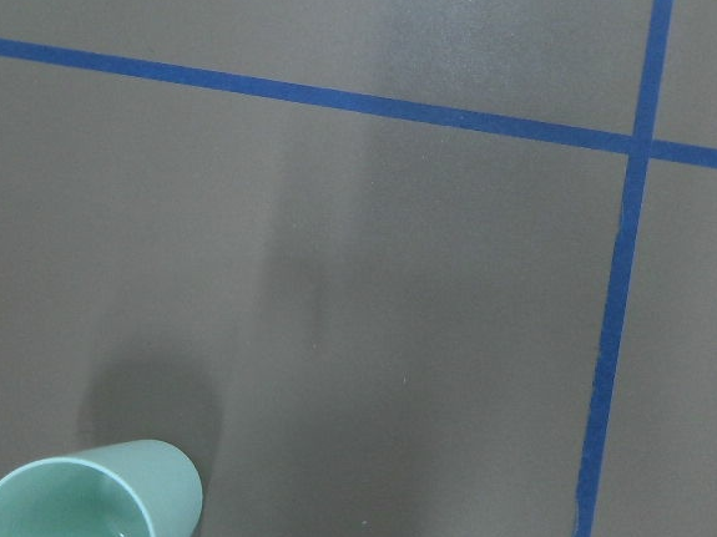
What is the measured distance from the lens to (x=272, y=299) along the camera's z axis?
303 millimetres

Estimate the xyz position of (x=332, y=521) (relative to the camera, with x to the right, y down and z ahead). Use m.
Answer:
(-0.013, 0.128, 0.292)

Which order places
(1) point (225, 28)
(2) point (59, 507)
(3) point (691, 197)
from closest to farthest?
1. (2) point (59, 507)
2. (3) point (691, 197)
3. (1) point (225, 28)

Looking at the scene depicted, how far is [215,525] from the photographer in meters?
0.295

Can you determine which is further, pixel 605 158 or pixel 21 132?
pixel 21 132

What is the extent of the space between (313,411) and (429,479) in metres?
0.067

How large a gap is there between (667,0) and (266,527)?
0.344 meters

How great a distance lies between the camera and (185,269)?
0.308m

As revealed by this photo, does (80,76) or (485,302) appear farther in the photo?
(80,76)

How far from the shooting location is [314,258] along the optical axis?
0.303 meters

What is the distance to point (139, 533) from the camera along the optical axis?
0.295 metres

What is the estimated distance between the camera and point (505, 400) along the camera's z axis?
0.955 feet

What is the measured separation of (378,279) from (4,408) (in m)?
0.213

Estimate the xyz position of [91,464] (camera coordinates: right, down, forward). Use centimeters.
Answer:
(-10.1, 7.4, 21.8)

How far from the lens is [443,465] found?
0.291 m

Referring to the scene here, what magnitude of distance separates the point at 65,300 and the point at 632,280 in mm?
298

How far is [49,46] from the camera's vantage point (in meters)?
0.323

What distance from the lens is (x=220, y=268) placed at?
30.6 centimetres

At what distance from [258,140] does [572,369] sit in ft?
0.664

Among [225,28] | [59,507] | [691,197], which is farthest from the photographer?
[225,28]

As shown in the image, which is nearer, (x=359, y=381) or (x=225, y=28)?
(x=359, y=381)

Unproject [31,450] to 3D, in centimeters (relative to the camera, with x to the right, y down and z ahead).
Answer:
(-17.4, 9.7, 30.6)

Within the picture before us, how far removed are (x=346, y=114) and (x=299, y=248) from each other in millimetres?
77
